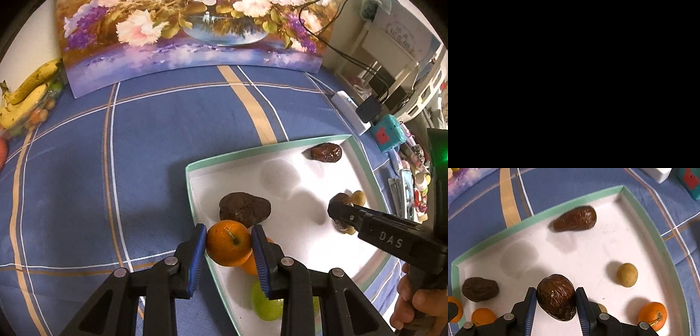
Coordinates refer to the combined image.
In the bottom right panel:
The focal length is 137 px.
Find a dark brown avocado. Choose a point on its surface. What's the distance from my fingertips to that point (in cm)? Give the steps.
Where the fingertips would meet: pixel (555, 293), depth ≈ 12.9 cm
Dark brown avocado: pixel (556, 300), depth ≈ 10.4 cm
Forward = object depth - fingertip depth = 10.4 - 12.9 = -2.5 cm
Right of the fingertips ≈ 0.1 cm
Down from the fingertips ≈ -0.1 cm
Distance = √(forward² + right² + down²) = √((-2.5)² + 0.1² + (-0.1)²) = 2.5 cm
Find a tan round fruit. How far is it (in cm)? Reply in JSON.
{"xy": [626, 275], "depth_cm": 12.6}
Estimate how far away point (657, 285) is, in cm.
13.2
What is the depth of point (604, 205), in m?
0.176
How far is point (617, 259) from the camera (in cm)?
15.3
